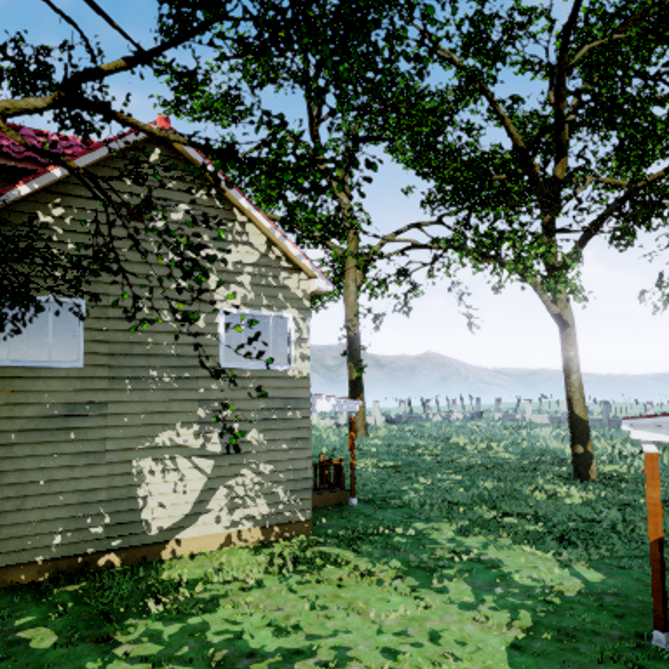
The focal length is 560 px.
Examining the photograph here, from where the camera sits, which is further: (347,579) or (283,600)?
(347,579)

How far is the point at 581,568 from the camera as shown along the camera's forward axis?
1153 centimetres

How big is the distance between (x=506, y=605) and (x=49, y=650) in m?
7.17

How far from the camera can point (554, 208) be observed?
23073 millimetres

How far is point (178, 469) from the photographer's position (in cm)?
1200

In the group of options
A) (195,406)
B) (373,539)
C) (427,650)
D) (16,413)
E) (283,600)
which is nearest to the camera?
(427,650)

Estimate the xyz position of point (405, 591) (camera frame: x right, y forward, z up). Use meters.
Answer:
(1.23, 10.10, -4.63)

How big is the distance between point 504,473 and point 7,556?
18.7m

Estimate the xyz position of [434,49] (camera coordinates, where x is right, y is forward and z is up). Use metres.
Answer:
(3.26, 18.99, 9.50)

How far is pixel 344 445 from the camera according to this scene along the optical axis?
3092 centimetres

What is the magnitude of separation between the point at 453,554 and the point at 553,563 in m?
2.00

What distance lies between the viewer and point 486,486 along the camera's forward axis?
1940 centimetres

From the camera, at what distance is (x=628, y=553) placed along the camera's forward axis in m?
12.6

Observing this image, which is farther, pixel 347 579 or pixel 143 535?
pixel 143 535

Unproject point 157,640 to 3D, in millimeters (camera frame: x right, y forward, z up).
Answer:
(-2613, 7957, -4485)

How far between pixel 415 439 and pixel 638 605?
24444mm

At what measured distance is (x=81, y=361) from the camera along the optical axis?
36.0ft

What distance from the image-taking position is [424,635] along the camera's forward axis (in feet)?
27.5

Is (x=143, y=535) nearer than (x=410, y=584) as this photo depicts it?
No

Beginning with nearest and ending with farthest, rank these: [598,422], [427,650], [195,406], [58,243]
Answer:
[427,650]
[58,243]
[195,406]
[598,422]

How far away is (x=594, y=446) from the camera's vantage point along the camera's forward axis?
3074 cm

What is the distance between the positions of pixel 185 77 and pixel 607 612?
12060 mm

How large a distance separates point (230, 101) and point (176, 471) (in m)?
29.7
